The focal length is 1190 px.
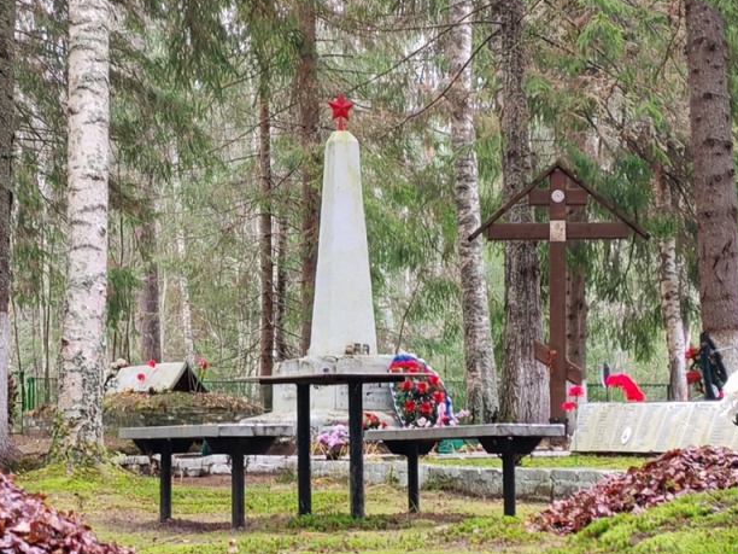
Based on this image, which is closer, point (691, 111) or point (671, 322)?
point (691, 111)

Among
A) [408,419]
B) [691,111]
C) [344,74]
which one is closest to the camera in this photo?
[691,111]

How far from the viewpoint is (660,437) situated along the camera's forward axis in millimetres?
12624

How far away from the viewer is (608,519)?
7066 millimetres

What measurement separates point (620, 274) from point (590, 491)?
1579 centimetres

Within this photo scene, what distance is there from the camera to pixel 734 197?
44.9 feet

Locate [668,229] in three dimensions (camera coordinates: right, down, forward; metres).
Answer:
(5.23, -0.81, 21.21)

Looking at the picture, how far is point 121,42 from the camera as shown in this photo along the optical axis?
17353 millimetres

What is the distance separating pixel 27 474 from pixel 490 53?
39.1 ft

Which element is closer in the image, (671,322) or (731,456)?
(731,456)

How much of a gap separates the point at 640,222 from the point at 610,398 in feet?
22.1

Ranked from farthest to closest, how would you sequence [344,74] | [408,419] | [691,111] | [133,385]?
[344,74] > [133,385] > [408,419] > [691,111]

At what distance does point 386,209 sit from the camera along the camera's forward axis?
21.8m

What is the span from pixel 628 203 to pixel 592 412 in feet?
27.2

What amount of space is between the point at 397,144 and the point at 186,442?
11.2 metres

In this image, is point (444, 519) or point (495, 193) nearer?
point (444, 519)

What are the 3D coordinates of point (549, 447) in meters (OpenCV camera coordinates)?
(2.48, 2.35, 16.48)

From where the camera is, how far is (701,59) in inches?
546

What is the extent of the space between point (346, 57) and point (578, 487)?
13672 millimetres

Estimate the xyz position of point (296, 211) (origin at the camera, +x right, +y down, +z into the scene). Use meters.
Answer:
(-1.36, -1.21, 22.22)

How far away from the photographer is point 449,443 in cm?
1760

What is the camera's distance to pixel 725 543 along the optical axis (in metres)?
5.58

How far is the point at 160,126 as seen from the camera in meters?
18.9
